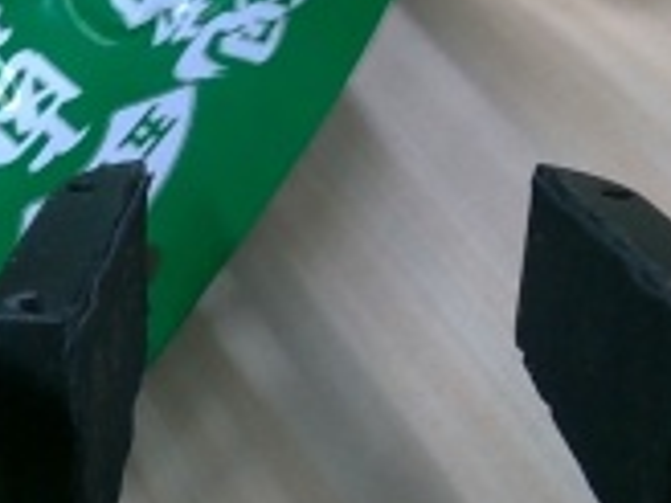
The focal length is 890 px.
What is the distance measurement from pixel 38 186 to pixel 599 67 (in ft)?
0.343

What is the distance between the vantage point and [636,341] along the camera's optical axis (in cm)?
8.1

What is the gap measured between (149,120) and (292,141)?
0.023m

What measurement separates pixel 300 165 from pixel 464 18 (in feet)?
0.147

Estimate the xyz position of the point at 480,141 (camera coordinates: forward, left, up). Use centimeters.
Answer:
(16.3, -2.6, 2.0)

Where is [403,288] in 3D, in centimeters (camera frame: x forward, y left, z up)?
(15.3, -1.1, -0.6)

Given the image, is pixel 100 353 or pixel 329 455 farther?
pixel 329 455

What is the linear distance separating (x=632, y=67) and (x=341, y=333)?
2.95 inches

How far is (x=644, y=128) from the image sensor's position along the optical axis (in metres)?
0.165

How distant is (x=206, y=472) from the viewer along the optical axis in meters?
0.142

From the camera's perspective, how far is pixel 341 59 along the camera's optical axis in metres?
0.141

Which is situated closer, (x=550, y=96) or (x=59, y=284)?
(x=59, y=284)

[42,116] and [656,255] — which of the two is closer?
[656,255]

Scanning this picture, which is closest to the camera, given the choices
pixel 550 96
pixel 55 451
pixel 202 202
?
pixel 55 451

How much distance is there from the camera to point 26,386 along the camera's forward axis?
0.068 metres

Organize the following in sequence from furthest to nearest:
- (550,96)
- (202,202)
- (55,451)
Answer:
(550,96)
(202,202)
(55,451)

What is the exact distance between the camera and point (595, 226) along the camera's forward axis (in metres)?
0.088

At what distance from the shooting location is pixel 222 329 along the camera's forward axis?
0.492 ft

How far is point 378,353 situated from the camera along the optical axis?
14.9 cm

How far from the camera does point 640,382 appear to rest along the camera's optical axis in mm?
81

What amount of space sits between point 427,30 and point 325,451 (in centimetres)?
8.1

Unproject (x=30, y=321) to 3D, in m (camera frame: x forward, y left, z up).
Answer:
(0.066, 0.023, -0.005)

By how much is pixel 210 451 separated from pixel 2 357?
0.262ft
